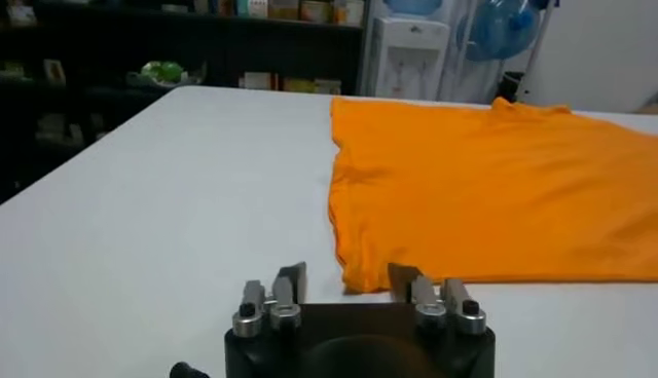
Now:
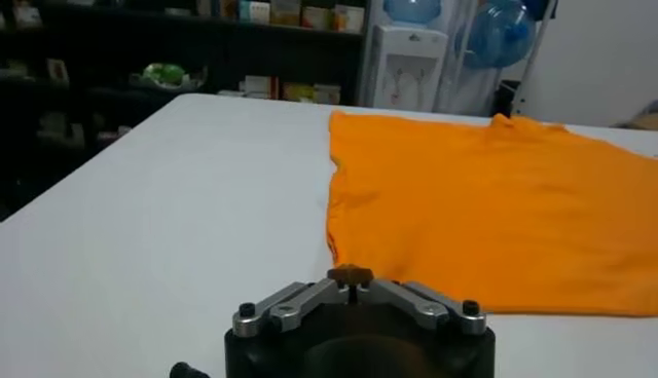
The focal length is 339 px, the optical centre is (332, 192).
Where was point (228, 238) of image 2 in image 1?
[228, 230]
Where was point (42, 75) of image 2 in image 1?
[39, 76]
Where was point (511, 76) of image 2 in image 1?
[514, 67]
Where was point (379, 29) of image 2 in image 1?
[380, 21]
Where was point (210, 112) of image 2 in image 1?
[208, 103]
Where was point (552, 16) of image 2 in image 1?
[556, 5]
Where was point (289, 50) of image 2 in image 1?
[288, 46]
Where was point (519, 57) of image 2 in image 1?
[523, 46]
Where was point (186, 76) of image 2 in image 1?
[184, 73]
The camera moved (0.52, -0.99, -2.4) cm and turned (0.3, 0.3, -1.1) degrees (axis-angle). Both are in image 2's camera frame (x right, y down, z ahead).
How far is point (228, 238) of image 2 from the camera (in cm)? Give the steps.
Same point in image 1: (228, 230)
Lens distortion: small
Corrected for the turn = (228, 230) rotated by (-0.3, -0.3, 1.1) degrees = (225, 230)
Shift in y = 230 - 238 = -8 px, too small to triangulate
Estimated depth ≈ 29.7 cm
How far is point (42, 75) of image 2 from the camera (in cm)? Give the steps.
Same point in image 1: (39, 76)
Lens distortion: small
Corrected for the turn = (39, 76) rotated by (-0.3, -0.3, 1.1) degrees = (39, 72)
Shift in x = 39 - 42 = -3 px, too small to triangulate
Estimated depth ≈ 181.7 cm
